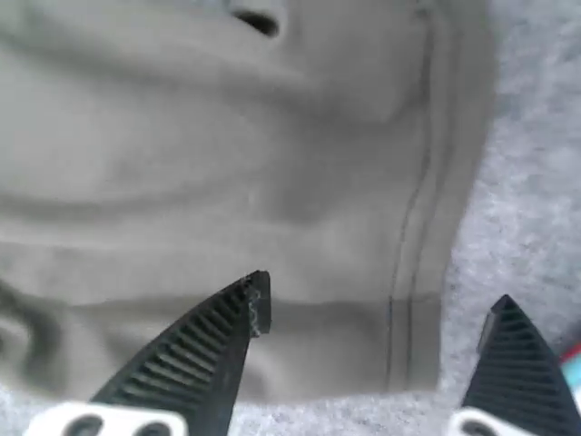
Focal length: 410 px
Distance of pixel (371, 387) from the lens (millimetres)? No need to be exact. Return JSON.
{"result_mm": 189}
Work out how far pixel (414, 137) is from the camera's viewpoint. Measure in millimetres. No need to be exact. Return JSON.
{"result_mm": 135}
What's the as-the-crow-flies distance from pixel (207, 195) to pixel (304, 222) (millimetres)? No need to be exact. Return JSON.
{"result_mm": 36}
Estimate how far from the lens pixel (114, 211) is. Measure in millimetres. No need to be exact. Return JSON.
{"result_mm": 150}
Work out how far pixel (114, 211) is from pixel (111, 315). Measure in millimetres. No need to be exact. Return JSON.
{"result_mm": 47}
